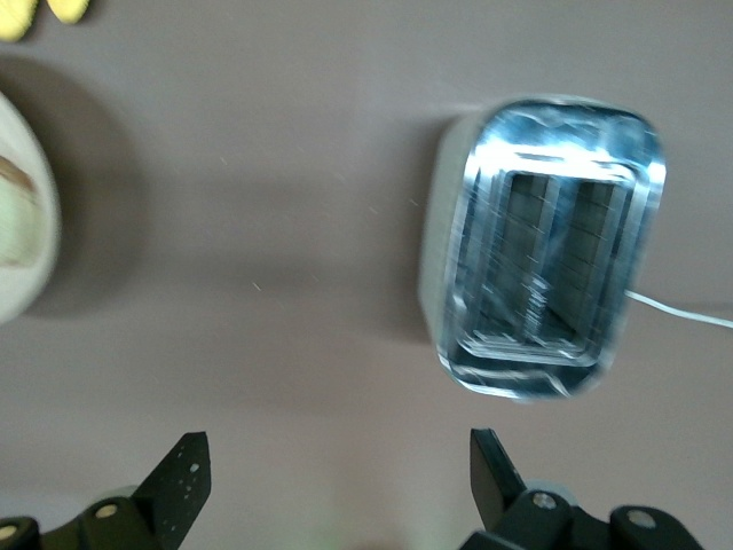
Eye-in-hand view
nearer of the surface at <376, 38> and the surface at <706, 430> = The surface at <376, 38>
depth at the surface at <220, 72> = 19.1 inches
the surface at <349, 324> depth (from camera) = 22.3 inches
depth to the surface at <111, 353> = 22.9 inches
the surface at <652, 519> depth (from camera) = 3.7 inches
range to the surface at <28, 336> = 22.7 inches
